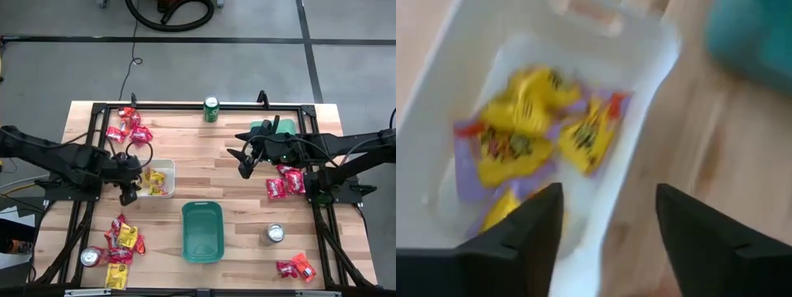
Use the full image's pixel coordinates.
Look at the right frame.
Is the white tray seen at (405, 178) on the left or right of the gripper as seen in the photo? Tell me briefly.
Left, that's it.
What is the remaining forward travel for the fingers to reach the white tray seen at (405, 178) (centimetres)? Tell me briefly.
Estimated 5 centimetres.
